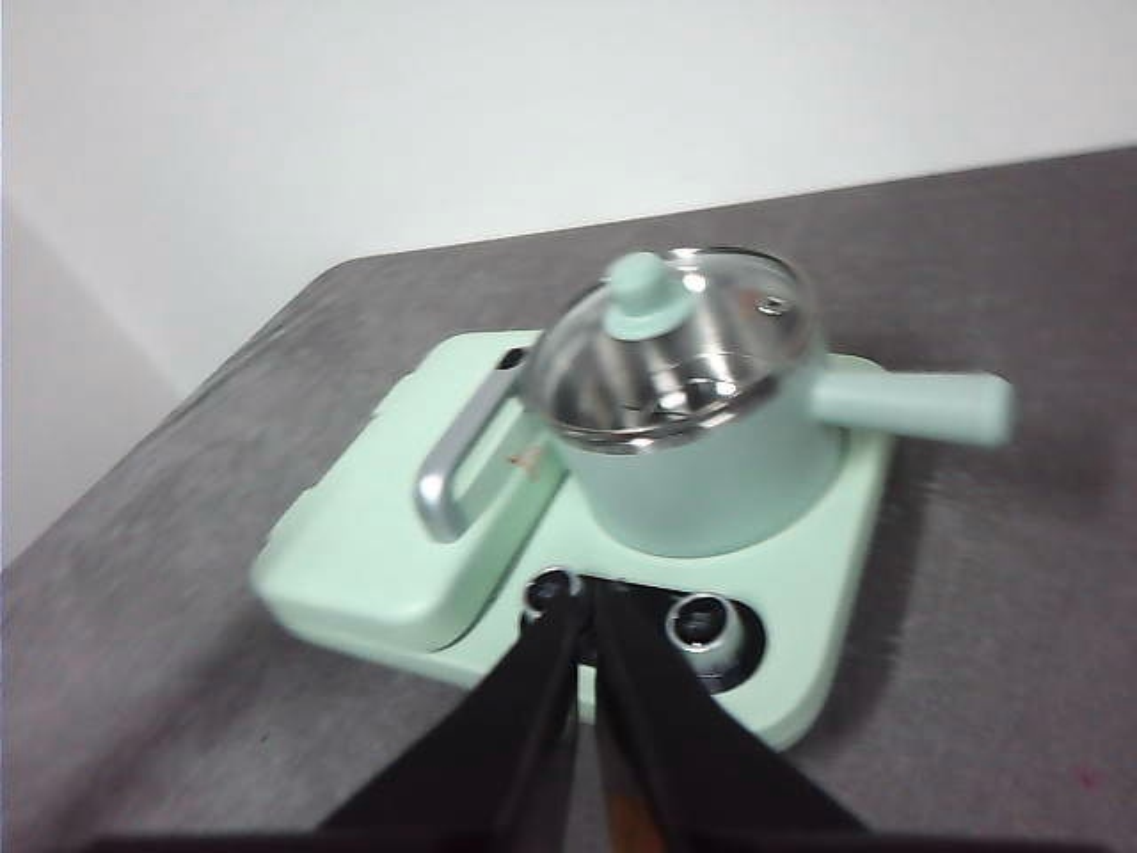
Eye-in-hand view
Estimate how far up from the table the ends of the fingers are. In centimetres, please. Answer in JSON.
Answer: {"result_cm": 28}
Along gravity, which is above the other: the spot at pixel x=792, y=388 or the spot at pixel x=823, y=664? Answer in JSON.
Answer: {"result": "spot at pixel x=792, y=388"}
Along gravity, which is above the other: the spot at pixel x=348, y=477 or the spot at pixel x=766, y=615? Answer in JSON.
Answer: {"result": "spot at pixel x=348, y=477"}
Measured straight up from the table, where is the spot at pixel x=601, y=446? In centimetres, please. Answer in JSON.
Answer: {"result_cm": 14}
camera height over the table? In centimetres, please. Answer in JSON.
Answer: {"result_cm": 37}
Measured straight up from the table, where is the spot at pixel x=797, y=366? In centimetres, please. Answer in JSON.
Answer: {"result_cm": 14}
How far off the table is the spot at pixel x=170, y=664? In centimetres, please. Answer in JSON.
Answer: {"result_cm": 0}
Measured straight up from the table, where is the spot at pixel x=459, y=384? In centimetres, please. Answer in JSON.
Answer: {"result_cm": 9}
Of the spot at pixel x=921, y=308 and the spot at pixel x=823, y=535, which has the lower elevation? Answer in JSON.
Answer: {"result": "spot at pixel x=921, y=308"}
